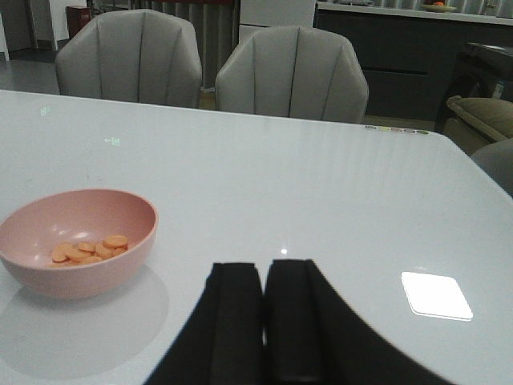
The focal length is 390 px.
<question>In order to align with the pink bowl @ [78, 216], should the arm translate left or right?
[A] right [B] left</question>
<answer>B</answer>
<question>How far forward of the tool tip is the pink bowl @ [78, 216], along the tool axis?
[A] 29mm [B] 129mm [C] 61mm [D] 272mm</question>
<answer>D</answer>
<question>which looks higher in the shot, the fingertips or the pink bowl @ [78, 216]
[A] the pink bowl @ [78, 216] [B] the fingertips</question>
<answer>A</answer>
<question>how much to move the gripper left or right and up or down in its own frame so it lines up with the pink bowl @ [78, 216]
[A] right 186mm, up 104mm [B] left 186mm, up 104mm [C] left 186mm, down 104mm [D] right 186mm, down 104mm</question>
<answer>C</answer>
